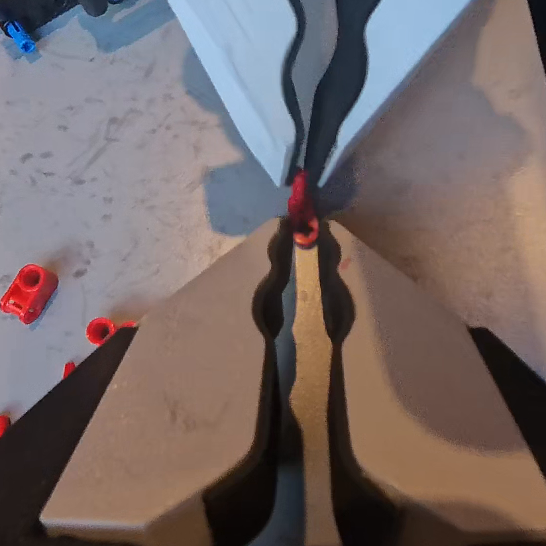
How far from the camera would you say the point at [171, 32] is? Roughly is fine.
7 in
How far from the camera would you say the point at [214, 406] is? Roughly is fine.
3 in
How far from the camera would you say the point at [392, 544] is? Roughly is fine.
3 in
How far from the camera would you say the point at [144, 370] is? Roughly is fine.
3 in
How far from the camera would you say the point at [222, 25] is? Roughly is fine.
4 in
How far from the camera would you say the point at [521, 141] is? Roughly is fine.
6 in
